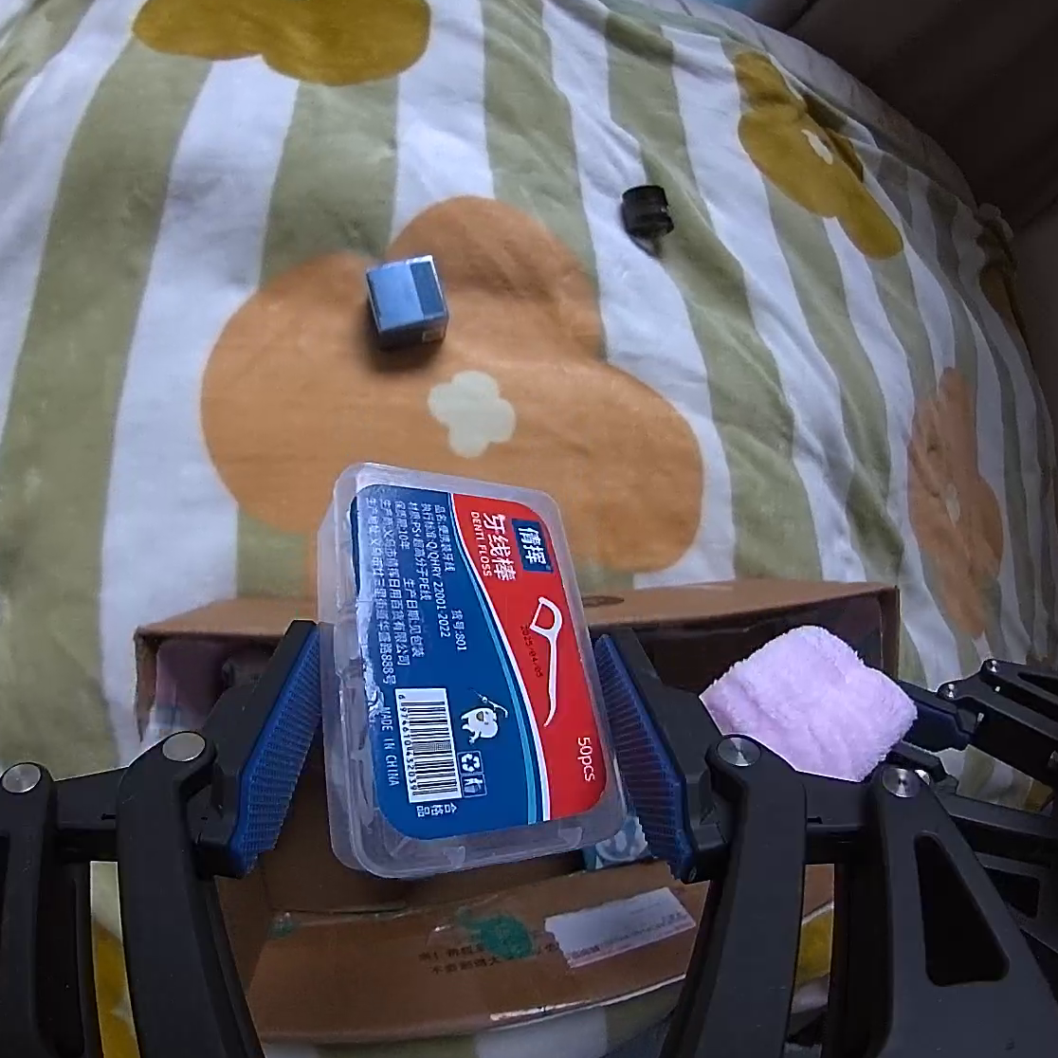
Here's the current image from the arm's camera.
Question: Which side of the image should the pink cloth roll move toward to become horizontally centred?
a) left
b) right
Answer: a

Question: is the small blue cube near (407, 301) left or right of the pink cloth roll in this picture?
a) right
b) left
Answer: b

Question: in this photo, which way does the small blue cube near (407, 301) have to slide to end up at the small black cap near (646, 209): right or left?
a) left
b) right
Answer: b

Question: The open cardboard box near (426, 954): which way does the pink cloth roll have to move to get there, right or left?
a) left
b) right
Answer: a

